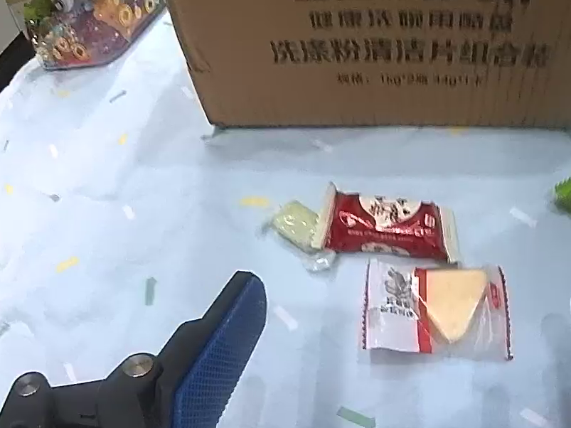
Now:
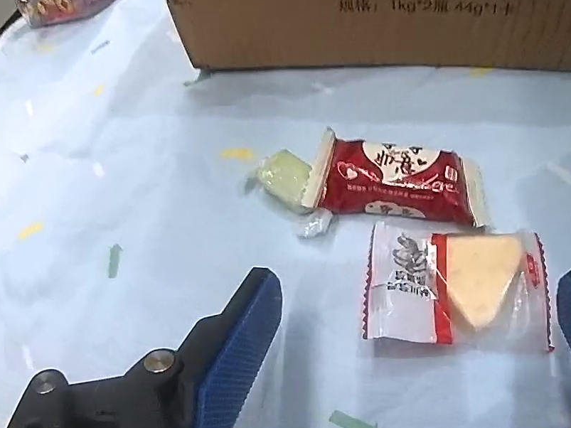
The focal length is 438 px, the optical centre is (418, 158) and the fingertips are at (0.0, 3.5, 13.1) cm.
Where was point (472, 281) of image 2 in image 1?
[447, 305]
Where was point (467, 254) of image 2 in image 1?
[443, 284]
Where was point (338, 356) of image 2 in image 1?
[343, 363]
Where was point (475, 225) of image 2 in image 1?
[449, 261]
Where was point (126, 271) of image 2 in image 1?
[162, 300]
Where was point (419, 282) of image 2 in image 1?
[406, 306]
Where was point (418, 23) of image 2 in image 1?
[403, 92]
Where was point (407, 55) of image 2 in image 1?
[394, 116]
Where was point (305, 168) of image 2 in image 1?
[312, 216]
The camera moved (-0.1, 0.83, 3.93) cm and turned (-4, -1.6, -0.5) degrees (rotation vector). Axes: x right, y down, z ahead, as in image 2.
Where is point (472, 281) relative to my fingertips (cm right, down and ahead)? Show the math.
In image 1: (447, 305)
Lens distortion: small
With the camera's turn undone = (447, 305) rotated by (4, 1.6, 0.5) degrees = (457, 272)
Shift in x = 457 - 472 = -15 px
Pixels from centre = 457 - 418 = 39 px
Depth = (focal length * move right - pixels from centre * move ahead) / shift = (438 * (-0.1) - 39 * 3.93) / (-15) = (-43.8 - 153.27) / (-15) = -197.07 / (-15) = 13.1 cm
Right of the camera = (x - centre x) * depth / focal length = (472 - 418) * 13.1 / 438 = 1.6 cm
Down from the camera = (y - centre y) * depth / focal length = (281 - 158) * 13.1 / 438 = 3.7 cm
From the fingertips = (right, down, depth) - fingertips = (1.6, 3.7, 13.1) - (0.0, 3.5, 13.1) = (1.6, 0.2, 0.0) cm
Would closing now pinch that exact spot? yes
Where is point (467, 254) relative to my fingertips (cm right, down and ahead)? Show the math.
In image 1: (443, 284)
Lens distortion: small
With the camera's turn undone = (443, 284) rotated by (4, 1.6, 0.5) degrees = (454, 252)
Shift in x = 454 - 467 = -13 px
Pixels from centre = 454 - 418 = 36 px
Depth = (focal length * move right - pixels from centre * move ahead) / shift = (438 * (-0.1) - 36 * 3.93) / (-13) = (-43.8 - 141.48) / (-13) = -185.28 / (-13) = 14.3 cm
Right of the camera = (x - centre x) * depth / focal length = (467 - 418) * 14.3 / 438 = 1.6 cm
Down from the camera = (y - centre y) * depth / focal length = (254 - 158) * 14.3 / 438 = 3.1 cm
From the fingertips = (right, down, depth) - fingertips = (1.6, 3.1, 14.3) - (0.0, 3.5, 13.1) = (1.6, -0.4, 1.2) cm
Would closing now pinch that exact spot? maybe
